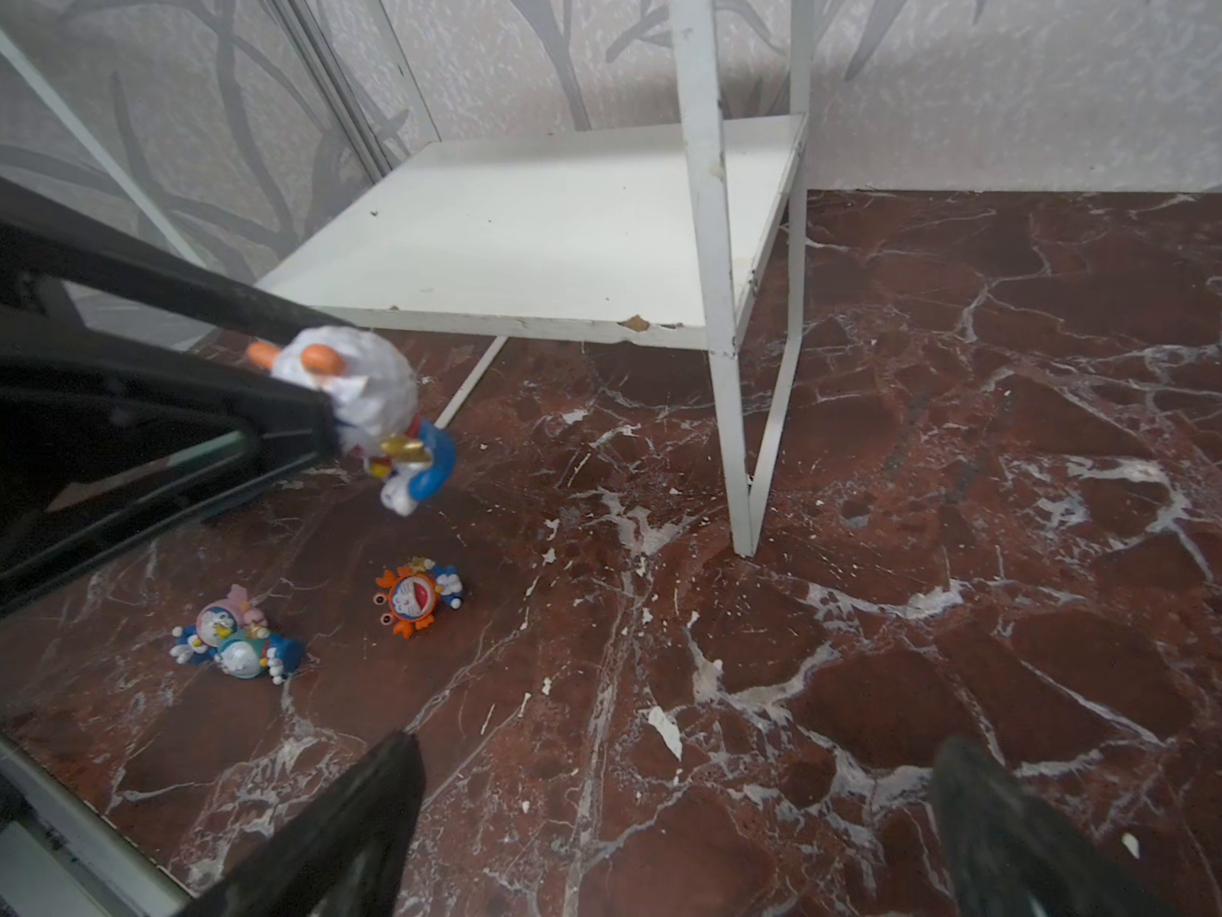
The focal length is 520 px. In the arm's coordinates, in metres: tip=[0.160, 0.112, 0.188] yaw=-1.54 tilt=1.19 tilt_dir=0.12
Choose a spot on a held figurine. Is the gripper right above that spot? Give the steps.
Held figurine: pixel (368, 398)
Spot straight below the gripper: (749, 864)
Offset right in the image ≈ -0.057 m
Offset up in the image ≈ 0.060 m
Image right, in the arm's axes = (cos(yaw), sin(yaw)) = (cos(-1.54), sin(-1.54)) = (0.031, -1.000)
Image up, in the arm's axes = (-sin(yaw), cos(yaw)) = (1.000, 0.031)
Move = offset right * image right + offset up * image up = -0.057 * (0.031, -1.000) + 0.060 * (1.000, 0.031) = (0.058, 0.059) m
Goal = tip + move = (0.160, 0.112) + (0.058, 0.059) = (0.218, 0.171) m
Length of the move = sqrt(0.058^2 + 0.059^2) = 0.083 m
Lined up (within 0.02 m)? 0.083 >= 0.02, so no
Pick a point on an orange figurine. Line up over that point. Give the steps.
Orange figurine: pixel (415, 594)
Spot straight below the gripper: (749, 864)
Offset right in the image ≈ -0.191 m
Offset up in the image ≈ 0.130 m
Image right, in the arm's axes = (cos(yaw), sin(yaw)) = (cos(-1.54), sin(-1.54)) = (0.031, -1.000)
Image up, in the arm's axes = (-sin(yaw), cos(yaw)) = (1.000, 0.031)
Move = offset right * image right + offset up * image up = -0.191 * (0.031, -1.000) + 0.130 * (1.000, 0.031) = (0.124, 0.195) m
Goal = tip + move = (0.160, 0.112) + (0.124, 0.195) = (0.284, 0.307) m
Length of the move = sqrt(0.124^2 + 0.195^2) = 0.231 m
Lined up before the move (within 0.02 m)? 0.231 >= 0.02, so no
